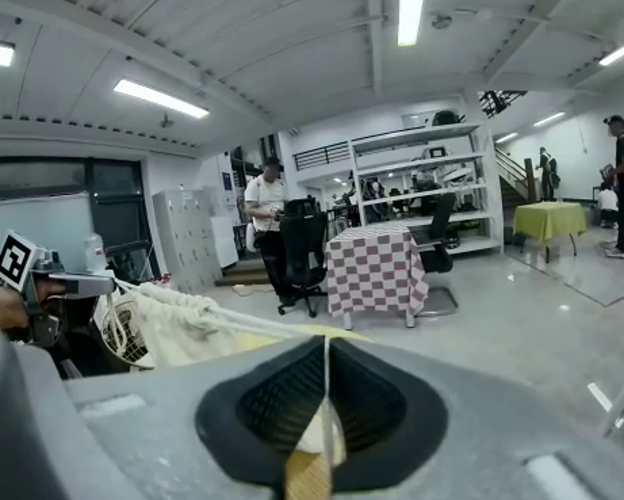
Could you work out the distance between pixel (440, 279) and pixel (489, 348) in metres?
=> 1.18
In this image, which is closer: pixel (467, 292) or pixel (140, 237)?
=> pixel (467, 292)
How far from the camera would you say pixel (489, 348) is in metres?
=> 1.00
How far does pixel (389, 95) sit from pixel (140, 237) in metres?
=> 4.91
Is it pixel (335, 75) or pixel (173, 107) that's farther from the camera?
=> pixel (335, 75)
Are the camera and pixel (389, 95) separated by more than 5.5 meters?
=> no
